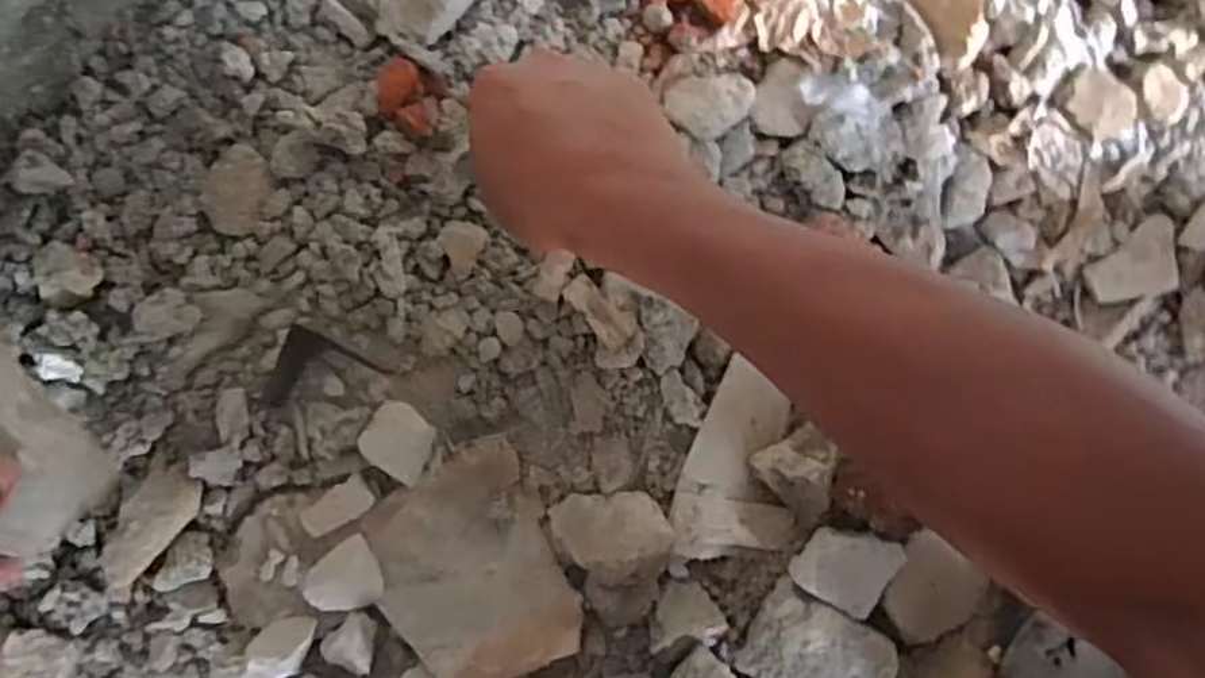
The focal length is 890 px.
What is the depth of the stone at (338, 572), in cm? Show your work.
Endpoints: (306, 600), (377, 560)
Physical span ≈ 5.7 cm
Span in pixels = √((377 − 306)² + (600 − 560)²) = 81 px
Distance from the camera = focal length × physical span / span in pixels = 890 × 5.7 / 81 = 62.6 cm
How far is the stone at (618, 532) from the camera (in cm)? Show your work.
Endpoints: (552, 533), (674, 533)
Physical span ≈ 8.9 cm
Span in pixels = 674 − 552 = 122 px
Distance from the camera = focal length × physical span / span in pixels = 890 × 8.9 / 122 = 64.9 cm
